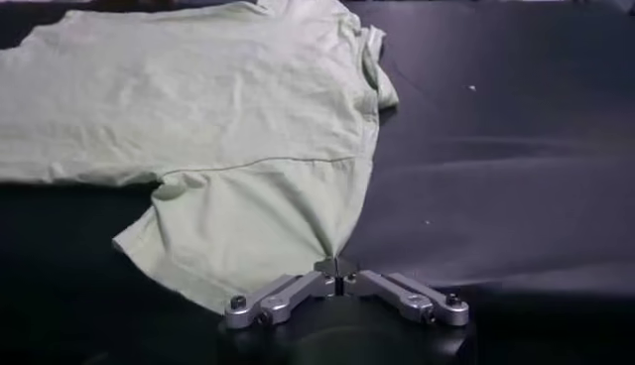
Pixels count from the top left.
1. In this picture, how far from the camera is the spot at pixel (603, 175)? Give it in cm.
29.0 centimetres.
2. Estimate how far from the lens the spot at pixel (531, 306) is. Give it in cm.
21.4 centimetres.
3. Camera-to-spot at pixel (180, 108) range? Give it in cm.
36.8 centimetres.
